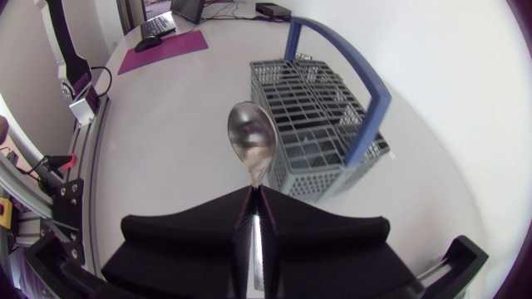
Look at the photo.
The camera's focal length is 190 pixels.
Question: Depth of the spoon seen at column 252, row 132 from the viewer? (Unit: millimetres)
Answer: About 102 mm from the camera.

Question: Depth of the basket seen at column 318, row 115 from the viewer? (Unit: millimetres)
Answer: About 231 mm from the camera.

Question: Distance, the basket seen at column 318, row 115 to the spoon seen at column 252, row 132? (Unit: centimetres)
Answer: About 15.5 cm apart.

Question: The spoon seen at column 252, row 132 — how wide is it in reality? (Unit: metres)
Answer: Around 0.025 m, I'd say.

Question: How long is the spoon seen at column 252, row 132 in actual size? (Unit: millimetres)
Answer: That's around 38 mm.

